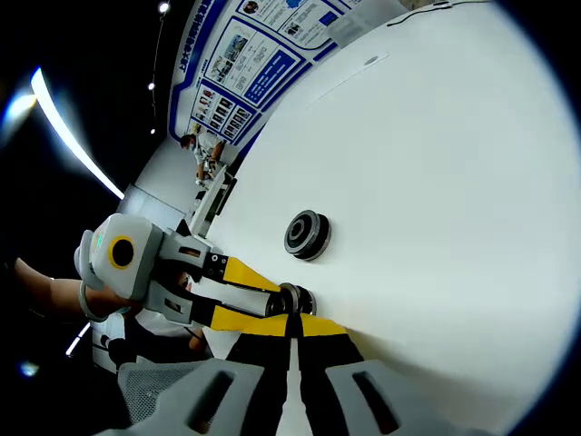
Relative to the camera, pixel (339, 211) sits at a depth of 0.16 metres.
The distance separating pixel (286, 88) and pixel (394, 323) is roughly 2.64 metres.
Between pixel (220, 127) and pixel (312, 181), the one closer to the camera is pixel (312, 181).
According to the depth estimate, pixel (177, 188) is 3.76 metres from the camera.
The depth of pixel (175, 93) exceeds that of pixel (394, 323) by 2.21 metres.
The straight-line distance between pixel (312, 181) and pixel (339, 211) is 0.08 metres.
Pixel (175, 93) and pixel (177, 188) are 2.16 metres apart.
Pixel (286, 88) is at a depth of 2.02 metres.
